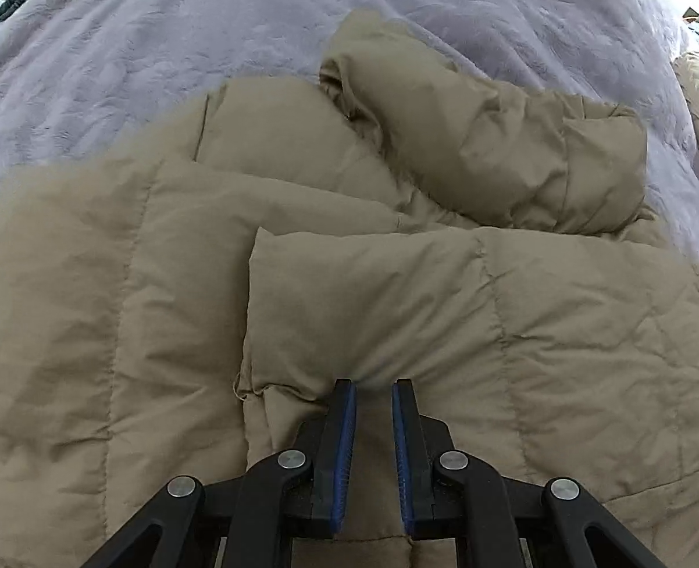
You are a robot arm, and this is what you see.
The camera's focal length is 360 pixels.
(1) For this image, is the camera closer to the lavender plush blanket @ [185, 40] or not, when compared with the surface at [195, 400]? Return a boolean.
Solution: false
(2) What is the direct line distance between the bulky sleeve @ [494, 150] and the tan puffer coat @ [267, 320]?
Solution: 0.136 metres
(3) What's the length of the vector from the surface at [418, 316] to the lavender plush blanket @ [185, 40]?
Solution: 0.289 metres
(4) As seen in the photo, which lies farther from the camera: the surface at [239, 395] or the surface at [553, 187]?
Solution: the surface at [553, 187]
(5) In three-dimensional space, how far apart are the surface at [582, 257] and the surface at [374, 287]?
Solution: 0.112 metres
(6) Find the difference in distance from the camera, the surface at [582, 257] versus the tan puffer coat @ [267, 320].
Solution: 0.040 metres
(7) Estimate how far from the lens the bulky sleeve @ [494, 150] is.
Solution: 0.163 metres
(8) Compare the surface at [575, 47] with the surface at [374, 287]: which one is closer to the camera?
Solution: the surface at [374, 287]
